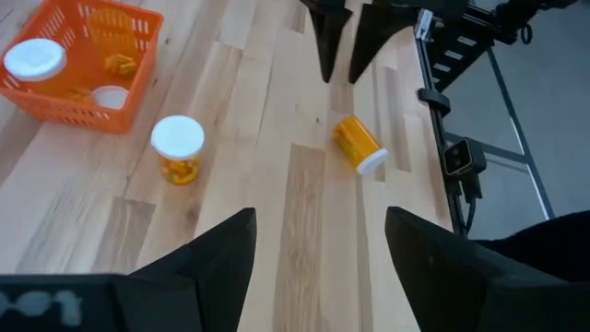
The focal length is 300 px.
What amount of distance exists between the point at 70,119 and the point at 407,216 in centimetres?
33.5

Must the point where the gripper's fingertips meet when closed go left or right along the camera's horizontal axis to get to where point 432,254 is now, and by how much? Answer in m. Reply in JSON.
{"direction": "right", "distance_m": 0.024}

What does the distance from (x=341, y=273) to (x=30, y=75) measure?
0.34m

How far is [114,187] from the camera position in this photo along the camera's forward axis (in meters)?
0.29

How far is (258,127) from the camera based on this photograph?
38.1 cm

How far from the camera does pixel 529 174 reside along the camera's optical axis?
1834 millimetres

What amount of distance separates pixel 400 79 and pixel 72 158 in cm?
48.6

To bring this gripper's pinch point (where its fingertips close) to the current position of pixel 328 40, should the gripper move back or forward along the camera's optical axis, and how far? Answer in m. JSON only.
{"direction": "forward", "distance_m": 0.150}

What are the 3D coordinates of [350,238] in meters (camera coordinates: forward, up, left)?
(0.345, -0.081, -0.062)

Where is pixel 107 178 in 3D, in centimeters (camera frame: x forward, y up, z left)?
(29.7, -1.0, 19.0)

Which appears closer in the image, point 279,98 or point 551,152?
point 279,98

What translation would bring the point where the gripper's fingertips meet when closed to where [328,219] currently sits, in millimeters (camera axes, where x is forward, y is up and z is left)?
(239, -41, -26)

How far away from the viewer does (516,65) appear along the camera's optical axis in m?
2.46

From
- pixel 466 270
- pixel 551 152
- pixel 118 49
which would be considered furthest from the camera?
pixel 551 152

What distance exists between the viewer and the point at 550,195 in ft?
5.89

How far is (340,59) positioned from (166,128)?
332 millimetres

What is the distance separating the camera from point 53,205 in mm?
272

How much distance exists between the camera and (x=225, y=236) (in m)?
0.08

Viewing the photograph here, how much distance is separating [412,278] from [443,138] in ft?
1.46

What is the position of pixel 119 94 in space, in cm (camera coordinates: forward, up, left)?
(33.6, 8.4, 20.2)

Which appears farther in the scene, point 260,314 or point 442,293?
point 260,314

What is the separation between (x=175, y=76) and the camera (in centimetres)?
38.2

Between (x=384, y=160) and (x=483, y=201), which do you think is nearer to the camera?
(x=384, y=160)

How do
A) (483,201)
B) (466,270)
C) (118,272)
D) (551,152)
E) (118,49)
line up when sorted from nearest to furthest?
(466,270) → (118,272) → (118,49) → (483,201) → (551,152)

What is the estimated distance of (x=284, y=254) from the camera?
0.31m

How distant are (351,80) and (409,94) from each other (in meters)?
0.25

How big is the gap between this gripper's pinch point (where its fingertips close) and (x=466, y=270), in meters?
0.05
